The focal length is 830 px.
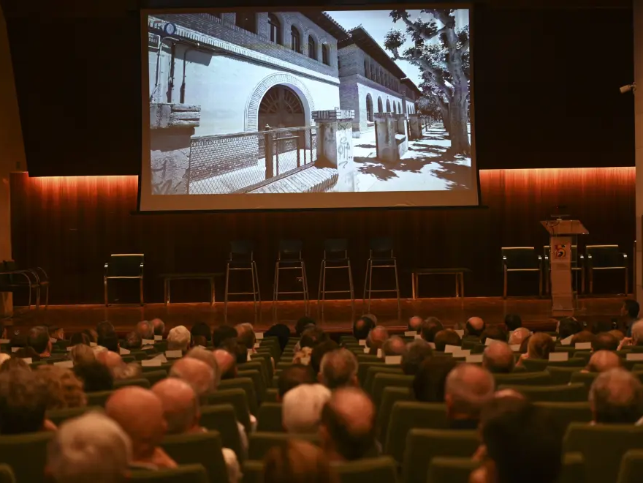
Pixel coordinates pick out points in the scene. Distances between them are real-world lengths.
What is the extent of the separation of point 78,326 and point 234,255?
121 inches

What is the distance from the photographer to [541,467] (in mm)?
1611

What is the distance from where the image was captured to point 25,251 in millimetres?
12516

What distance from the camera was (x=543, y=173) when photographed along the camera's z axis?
1285 centimetres

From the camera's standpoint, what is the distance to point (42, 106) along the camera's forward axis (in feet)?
39.8

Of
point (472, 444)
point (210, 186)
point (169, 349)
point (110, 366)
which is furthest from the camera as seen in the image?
point (210, 186)

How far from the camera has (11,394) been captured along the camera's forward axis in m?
2.47

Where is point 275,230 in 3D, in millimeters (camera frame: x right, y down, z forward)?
(-697, -162, 12616)

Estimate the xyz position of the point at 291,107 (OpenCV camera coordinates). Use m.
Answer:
(-0.43, -1.88, 11.69)

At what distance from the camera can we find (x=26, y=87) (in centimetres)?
1206

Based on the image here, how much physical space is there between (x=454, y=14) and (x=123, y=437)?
10680mm

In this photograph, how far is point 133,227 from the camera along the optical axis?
12.5 metres

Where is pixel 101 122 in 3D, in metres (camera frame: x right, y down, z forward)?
(-3.27, -1.76, 12.22)

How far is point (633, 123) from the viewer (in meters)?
12.5

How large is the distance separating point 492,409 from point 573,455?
42 cm

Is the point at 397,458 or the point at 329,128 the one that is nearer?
the point at 397,458

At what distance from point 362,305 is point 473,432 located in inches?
367

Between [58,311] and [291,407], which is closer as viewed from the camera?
[291,407]

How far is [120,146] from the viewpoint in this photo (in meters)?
12.3

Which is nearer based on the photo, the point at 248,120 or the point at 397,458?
the point at 397,458

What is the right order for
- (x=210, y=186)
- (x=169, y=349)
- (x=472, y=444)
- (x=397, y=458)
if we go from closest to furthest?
(x=472, y=444)
(x=397, y=458)
(x=169, y=349)
(x=210, y=186)

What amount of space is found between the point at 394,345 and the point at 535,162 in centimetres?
845

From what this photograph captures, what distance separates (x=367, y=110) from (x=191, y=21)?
2730mm
